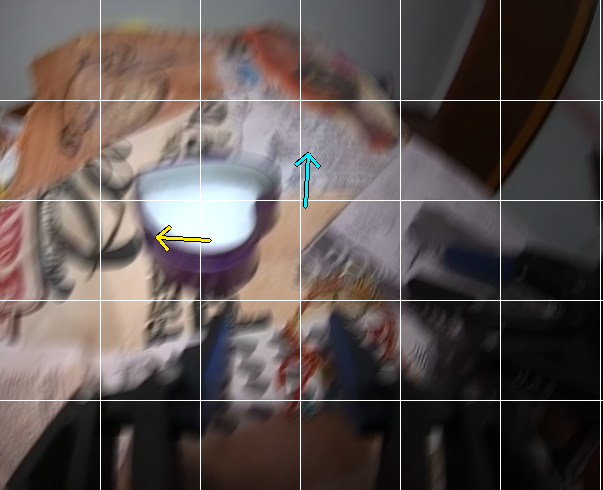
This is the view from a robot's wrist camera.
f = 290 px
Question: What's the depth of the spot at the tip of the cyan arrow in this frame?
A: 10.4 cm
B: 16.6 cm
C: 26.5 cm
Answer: C: 26.5 cm

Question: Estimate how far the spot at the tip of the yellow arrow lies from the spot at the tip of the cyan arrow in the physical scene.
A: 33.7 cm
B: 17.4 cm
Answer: B: 17.4 cm

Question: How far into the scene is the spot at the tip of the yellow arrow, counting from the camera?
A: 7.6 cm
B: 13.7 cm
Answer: B: 13.7 cm

